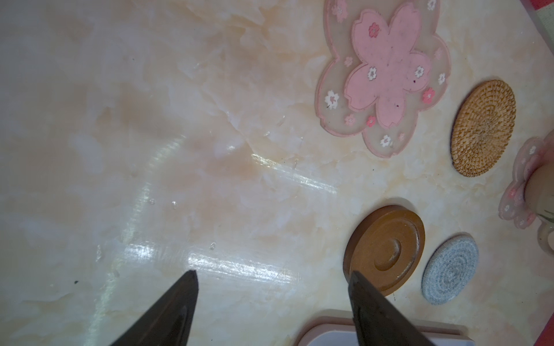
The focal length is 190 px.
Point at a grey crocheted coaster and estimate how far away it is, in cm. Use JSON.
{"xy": [451, 267], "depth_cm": 27.8}
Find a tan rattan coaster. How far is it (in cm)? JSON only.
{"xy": [483, 125], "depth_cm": 23.3}
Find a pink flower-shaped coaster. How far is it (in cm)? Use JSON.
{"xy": [383, 80], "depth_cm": 18.0}
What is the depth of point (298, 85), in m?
0.159
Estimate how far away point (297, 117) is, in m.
0.165
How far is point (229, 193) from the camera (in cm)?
16.1
